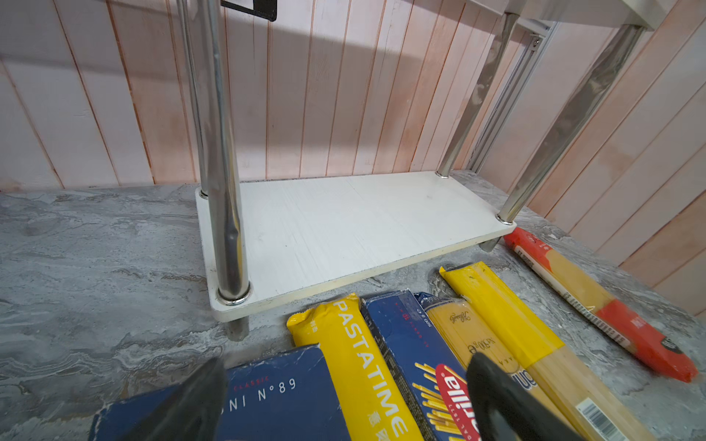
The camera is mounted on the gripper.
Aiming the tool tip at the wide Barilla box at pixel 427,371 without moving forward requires 0.081m right and 0.134m down.
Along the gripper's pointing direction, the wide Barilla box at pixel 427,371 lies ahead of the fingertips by 0.092m.
